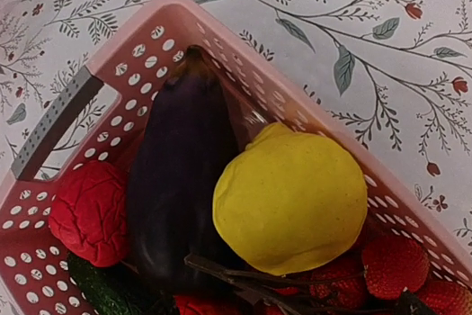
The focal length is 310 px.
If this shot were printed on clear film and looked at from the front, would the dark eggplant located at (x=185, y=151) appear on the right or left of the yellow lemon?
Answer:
left
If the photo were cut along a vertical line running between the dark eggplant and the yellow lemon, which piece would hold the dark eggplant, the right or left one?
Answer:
left
